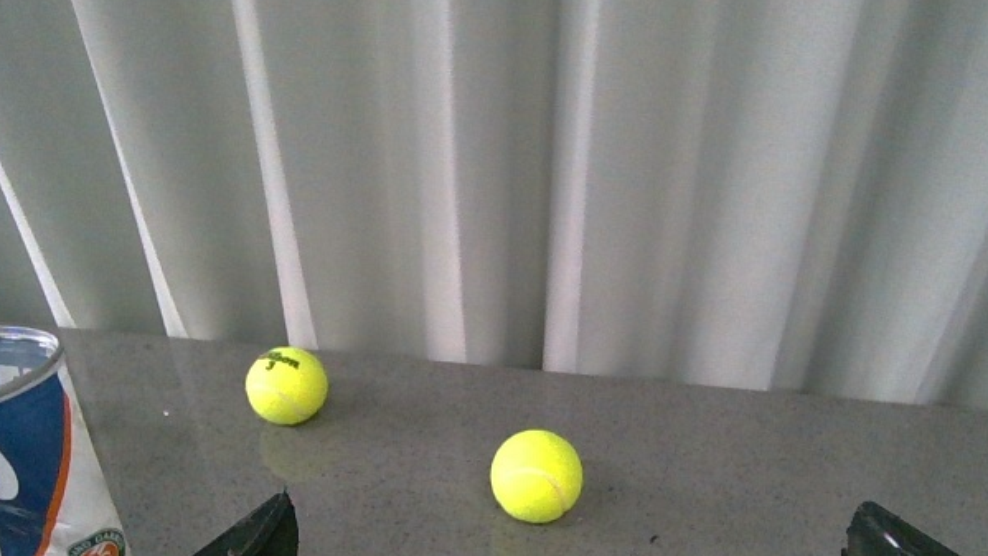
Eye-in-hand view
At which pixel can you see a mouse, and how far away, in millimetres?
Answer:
I can't answer that: there isn't a mouse in the photo.
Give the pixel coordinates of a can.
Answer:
(45, 494)
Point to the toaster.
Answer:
I can't answer that: there isn't a toaster in the photo.
